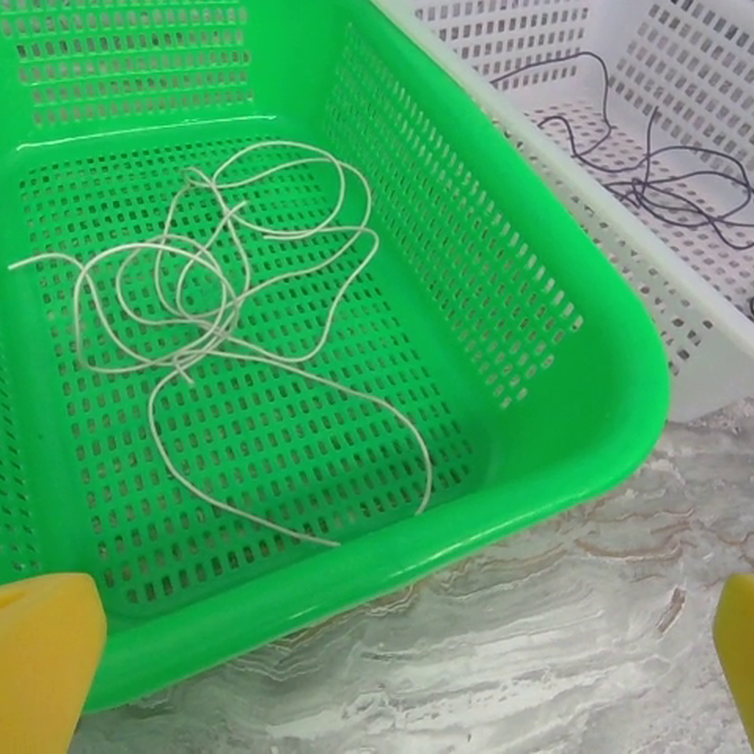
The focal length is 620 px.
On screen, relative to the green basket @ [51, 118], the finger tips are lower.
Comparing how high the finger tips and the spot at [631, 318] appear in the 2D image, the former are lower.
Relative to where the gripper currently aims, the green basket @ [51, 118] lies 214 mm left and 54 mm up.
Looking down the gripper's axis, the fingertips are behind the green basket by 326 mm.
